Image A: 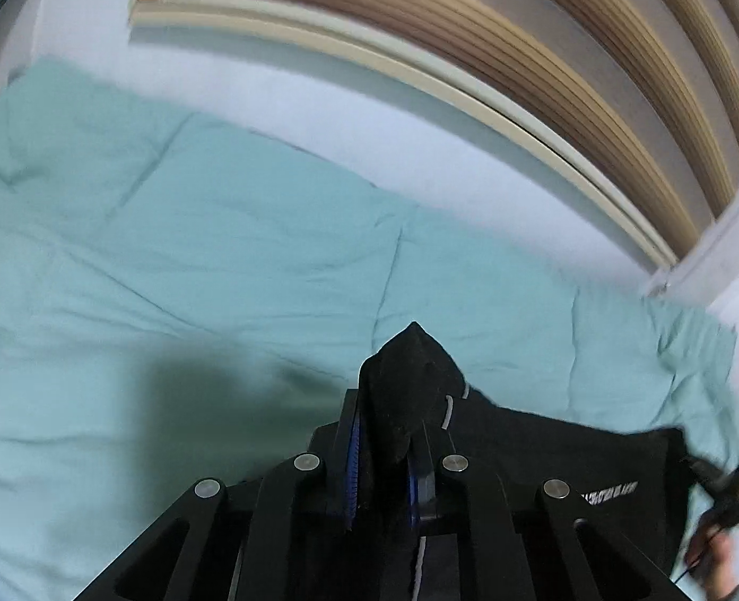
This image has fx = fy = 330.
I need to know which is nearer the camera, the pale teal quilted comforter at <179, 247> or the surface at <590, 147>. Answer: the pale teal quilted comforter at <179, 247>
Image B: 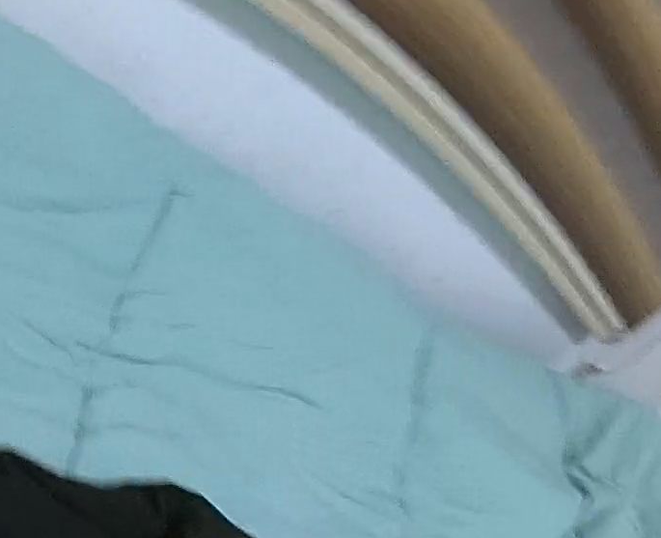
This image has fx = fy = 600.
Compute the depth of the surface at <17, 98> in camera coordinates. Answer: 19.6 inches
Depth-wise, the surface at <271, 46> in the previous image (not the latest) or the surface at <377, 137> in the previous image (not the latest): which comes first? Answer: the surface at <271, 46> in the previous image (not the latest)
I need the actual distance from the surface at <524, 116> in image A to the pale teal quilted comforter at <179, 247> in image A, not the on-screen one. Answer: 22.0 inches
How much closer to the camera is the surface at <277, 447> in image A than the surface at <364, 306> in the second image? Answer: 19.0 inches
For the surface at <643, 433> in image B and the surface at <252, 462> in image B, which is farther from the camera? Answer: the surface at <643, 433> in image B
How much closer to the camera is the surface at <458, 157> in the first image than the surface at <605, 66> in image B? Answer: 4.5 inches
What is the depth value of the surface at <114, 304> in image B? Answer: 18.0 inches
